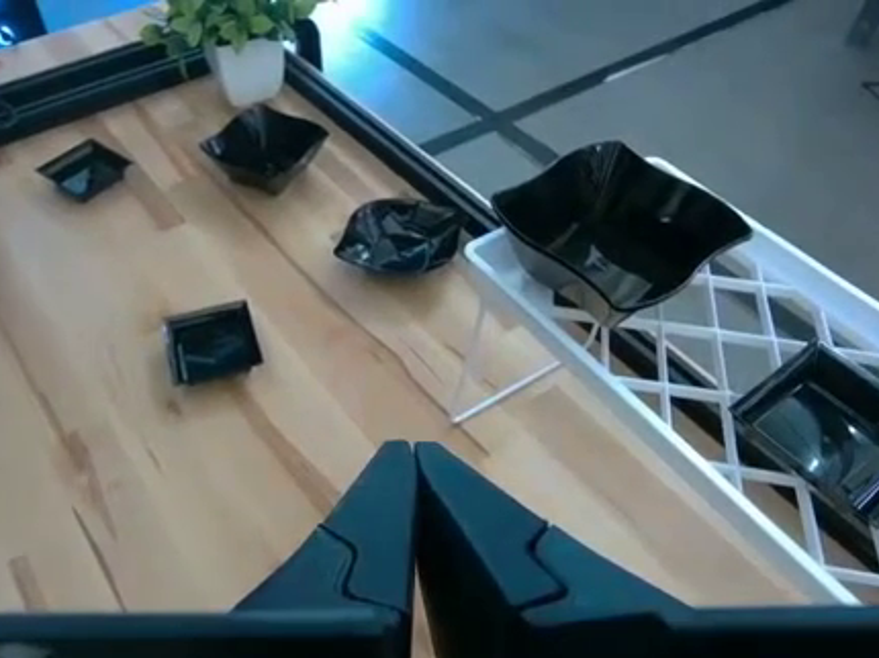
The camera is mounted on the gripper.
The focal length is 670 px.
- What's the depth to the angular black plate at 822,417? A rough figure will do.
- That's 0.27 m.
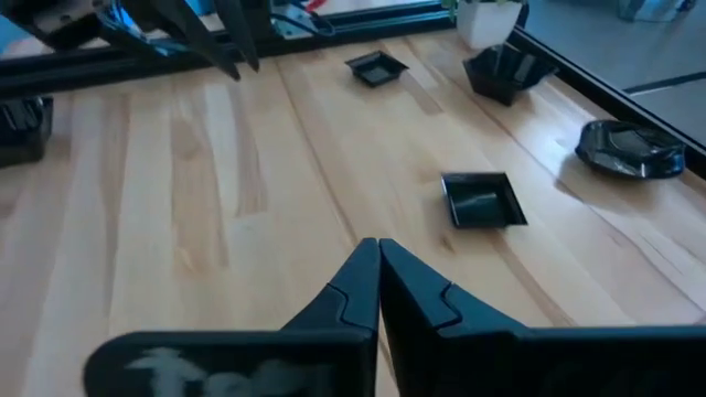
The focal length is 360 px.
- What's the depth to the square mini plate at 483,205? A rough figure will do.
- That's 0.32 m.
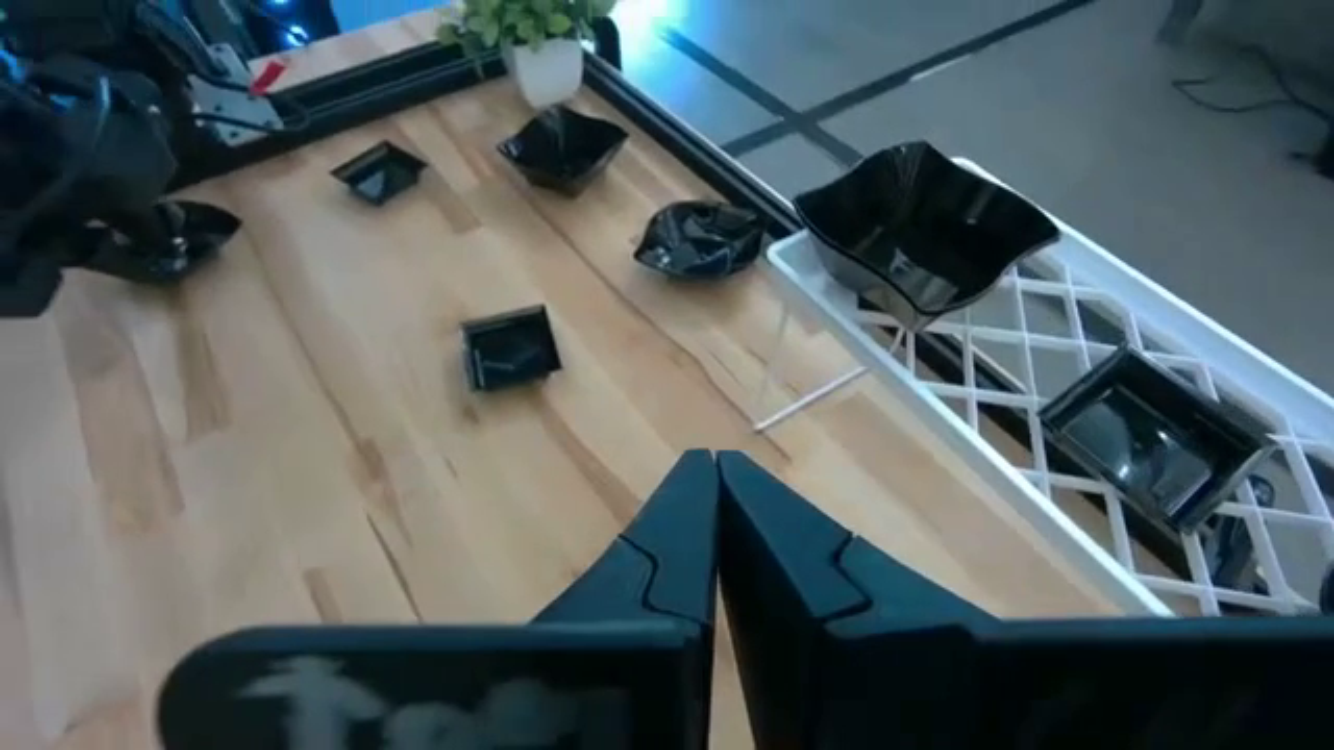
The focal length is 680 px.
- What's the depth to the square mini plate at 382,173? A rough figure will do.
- That's 0.59 m.
